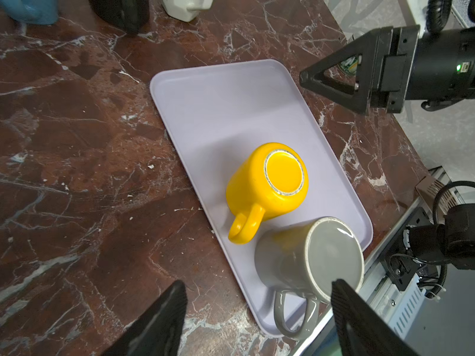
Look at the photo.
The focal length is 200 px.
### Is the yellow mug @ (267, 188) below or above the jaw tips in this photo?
Above.

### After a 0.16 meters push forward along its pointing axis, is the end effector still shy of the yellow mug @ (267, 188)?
No.

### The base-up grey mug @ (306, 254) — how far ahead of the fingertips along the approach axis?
2.9 inches.

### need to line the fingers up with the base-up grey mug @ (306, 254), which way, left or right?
Right.

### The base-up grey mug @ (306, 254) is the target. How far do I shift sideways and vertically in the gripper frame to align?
1.8 inches right, then 2.2 inches down.

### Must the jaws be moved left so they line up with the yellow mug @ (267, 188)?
No.

